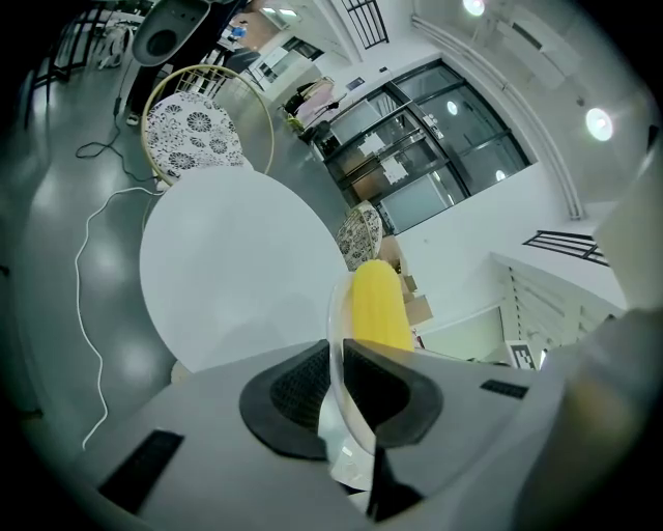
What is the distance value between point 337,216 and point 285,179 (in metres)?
1.23

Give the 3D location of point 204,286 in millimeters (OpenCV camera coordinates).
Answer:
(-163, 28, 165)

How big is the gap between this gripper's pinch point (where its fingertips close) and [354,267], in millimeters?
755

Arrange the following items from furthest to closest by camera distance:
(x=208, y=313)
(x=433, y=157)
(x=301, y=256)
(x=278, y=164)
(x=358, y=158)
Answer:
(x=358, y=158)
(x=433, y=157)
(x=278, y=164)
(x=301, y=256)
(x=208, y=313)

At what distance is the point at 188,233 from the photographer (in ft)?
0.55

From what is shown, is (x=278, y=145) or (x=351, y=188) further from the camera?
(x=351, y=188)

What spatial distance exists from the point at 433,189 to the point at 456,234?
1.12m

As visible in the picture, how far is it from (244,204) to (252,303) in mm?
198

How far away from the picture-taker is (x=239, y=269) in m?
0.22

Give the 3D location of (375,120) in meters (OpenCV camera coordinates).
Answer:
(1.049, -3.579, 3.008)

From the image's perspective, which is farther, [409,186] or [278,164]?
[409,186]

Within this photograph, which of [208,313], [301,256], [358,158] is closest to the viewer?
[208,313]

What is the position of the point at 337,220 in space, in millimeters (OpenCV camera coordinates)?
(76, -855, 2953)

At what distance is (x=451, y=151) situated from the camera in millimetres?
2529

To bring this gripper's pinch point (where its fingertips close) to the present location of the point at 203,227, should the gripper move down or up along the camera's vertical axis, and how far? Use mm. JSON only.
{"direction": "up", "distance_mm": 108}

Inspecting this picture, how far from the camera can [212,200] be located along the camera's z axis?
0.713 ft

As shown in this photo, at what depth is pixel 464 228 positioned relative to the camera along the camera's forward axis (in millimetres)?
2600

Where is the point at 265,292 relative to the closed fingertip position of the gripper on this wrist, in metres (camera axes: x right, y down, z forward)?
(-0.119, -0.007, 0.133)

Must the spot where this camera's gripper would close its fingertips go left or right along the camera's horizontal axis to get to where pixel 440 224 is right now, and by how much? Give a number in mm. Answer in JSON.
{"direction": "right", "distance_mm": 2199}

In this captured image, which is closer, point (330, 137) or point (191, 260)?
point (191, 260)

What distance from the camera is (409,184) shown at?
3.11 metres

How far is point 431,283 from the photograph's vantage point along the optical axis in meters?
3.08

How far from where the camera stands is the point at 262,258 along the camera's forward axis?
0.27 meters

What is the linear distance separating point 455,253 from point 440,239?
17.32 inches

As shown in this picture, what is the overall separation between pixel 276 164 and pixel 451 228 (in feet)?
11.35

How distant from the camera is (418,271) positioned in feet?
10.35

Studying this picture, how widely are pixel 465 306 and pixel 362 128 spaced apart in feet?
16.27
